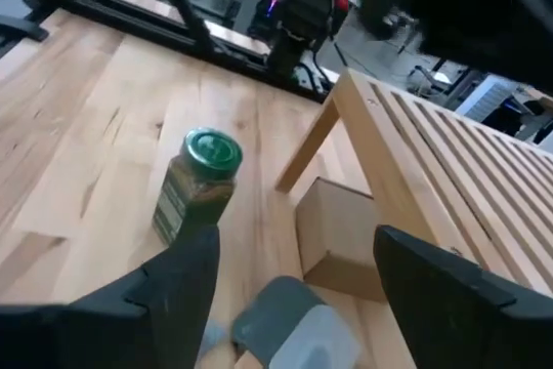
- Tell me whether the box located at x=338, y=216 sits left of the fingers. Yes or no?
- no
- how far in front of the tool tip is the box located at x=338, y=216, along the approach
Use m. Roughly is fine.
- 0.21 meters
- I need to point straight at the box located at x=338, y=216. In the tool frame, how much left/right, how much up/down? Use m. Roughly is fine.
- 0.06 meters right and 0.09 meters down
